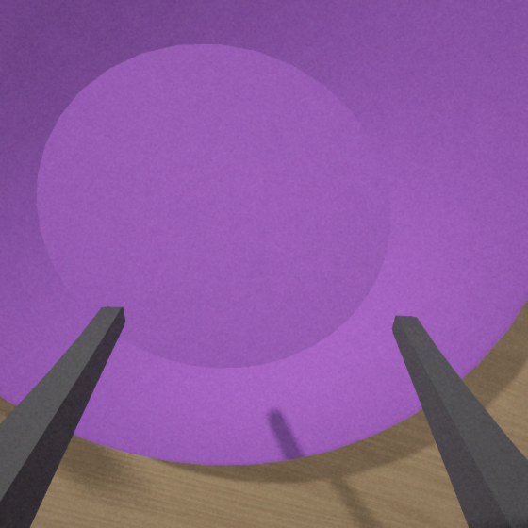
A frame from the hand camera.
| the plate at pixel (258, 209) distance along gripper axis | 5 cm |
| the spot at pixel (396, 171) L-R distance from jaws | 5 cm to the right |
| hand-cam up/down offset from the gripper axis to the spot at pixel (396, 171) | 3 cm up |
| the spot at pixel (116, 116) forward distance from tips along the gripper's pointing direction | 5 cm |
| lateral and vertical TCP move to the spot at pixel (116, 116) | 5 cm to the left and 5 cm up |
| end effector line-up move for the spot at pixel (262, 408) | 0 cm to the right and 9 cm down |
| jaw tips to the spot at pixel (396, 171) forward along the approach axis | 5 cm |
